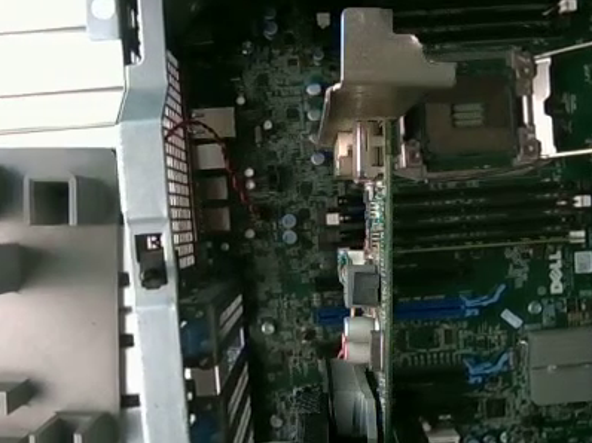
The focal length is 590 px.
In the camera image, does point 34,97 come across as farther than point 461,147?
Yes

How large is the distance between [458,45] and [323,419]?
284mm

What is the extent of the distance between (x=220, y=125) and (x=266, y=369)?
0.490 ft

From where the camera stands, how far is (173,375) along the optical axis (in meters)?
0.210

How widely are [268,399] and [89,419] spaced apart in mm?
113

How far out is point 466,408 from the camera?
0.354 meters

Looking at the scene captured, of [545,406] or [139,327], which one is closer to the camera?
[139,327]

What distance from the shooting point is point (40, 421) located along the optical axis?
14.91 inches

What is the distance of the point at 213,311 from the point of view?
0.834 ft

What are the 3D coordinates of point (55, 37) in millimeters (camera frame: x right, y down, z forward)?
(-152, -117, 382)

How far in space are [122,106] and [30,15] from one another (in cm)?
21.5

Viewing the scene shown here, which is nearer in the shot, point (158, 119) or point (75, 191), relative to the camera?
point (158, 119)

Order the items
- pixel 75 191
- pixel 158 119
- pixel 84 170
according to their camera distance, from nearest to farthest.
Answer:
pixel 158 119, pixel 75 191, pixel 84 170

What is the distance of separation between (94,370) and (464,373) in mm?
235

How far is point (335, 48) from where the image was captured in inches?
14.01

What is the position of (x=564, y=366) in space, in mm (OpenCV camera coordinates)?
(165, 89, 347)

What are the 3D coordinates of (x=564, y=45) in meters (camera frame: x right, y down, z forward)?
(0.164, -0.108, 0.352)

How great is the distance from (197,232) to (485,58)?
20.1 cm

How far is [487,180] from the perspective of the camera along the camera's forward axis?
13.89 inches

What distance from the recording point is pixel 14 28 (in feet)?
1.257

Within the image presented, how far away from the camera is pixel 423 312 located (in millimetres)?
353

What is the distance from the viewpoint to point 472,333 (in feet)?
1.164

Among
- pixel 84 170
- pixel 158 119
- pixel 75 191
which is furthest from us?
pixel 84 170
